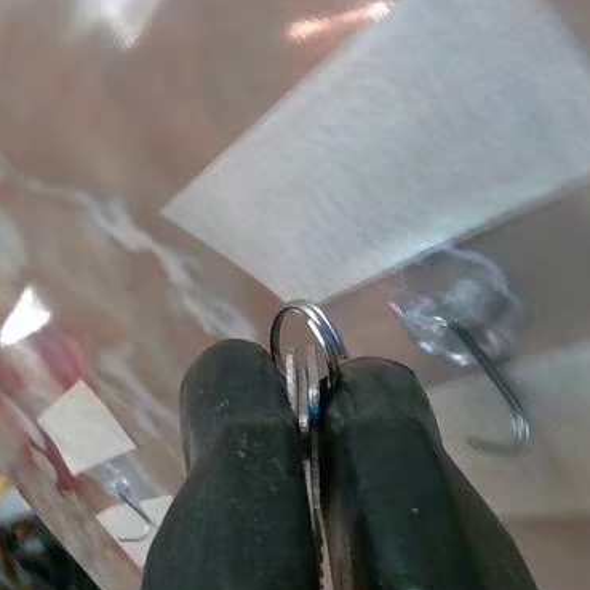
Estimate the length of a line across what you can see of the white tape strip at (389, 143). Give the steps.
True size ≈ 3.5 cm
Edge pixels: (346, 45), (436, 247)
Size in the image = sqrt((436 - 346)^2 + (247 - 45)^2) = 221 px
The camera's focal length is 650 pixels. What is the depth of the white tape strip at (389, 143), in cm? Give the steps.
Depth = focal length * true size / size in the image = 650 * 3.5 / 221 = 10.3 cm
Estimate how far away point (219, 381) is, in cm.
9.8
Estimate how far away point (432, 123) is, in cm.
9.5
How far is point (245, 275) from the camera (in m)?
0.145
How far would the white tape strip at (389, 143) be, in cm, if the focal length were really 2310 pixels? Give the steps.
Depth = focal length * true size / size in the image = 2310 * 3.5 / 221 = 36.6 cm
